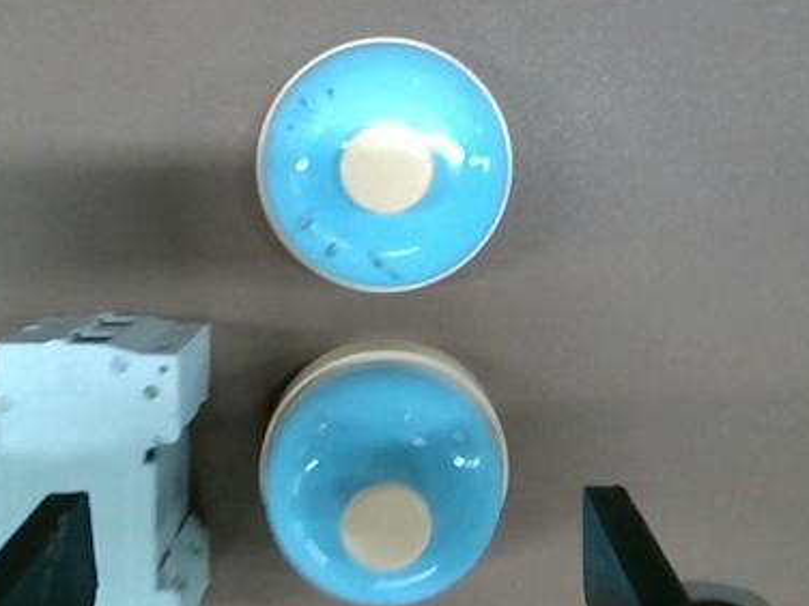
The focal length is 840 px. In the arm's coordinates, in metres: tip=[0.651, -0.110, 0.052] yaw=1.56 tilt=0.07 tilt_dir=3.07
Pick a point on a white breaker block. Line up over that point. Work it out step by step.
White breaker block: at (82, 402)
Where the gripper would land: (344, 453)
Offset right in the image ≈ -0.060 m
Offset up in the image ≈ 0.013 m
Image right, in the arm's axes = (cos(yaw), sin(yaw)) = (cos(1.56), sin(1.56)) = (0.011, 1.000)
Image up, in the arm's axes = (-sin(yaw), cos(yaw)) = (-1.000, 0.011)
Move = offset right · image right + offset up · image up = -0.060 · (0.011, 1.000) + 0.013 · (-1.000, 0.011) = (-0.014, -0.060) m
Goal = tip + move = (0.651, -0.110) + (-0.014, -0.060) = (0.637, -0.170) m
Distance to move = √((-0.014)² + (-0.060)²) = 0.062 m
Already lined up (within 0.02 m)? 0.062 ≥ 0.02, so no
